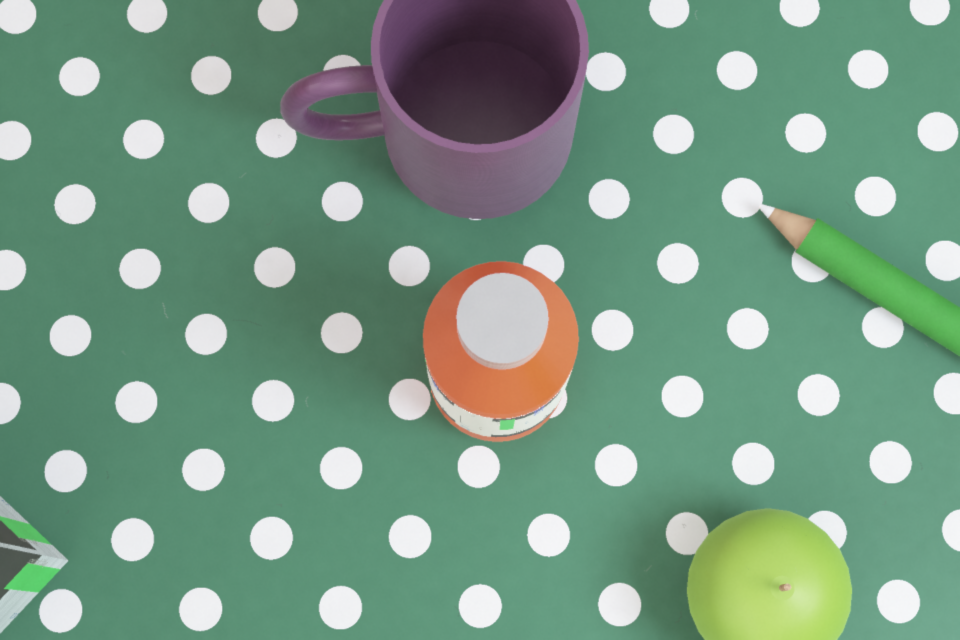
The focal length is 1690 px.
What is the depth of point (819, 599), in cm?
59.7
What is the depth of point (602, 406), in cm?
66.3
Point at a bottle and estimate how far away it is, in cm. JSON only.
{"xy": [499, 349], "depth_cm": 54.9}
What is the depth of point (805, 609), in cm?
59.5
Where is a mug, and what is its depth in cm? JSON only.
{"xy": [463, 98], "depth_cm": 68.2}
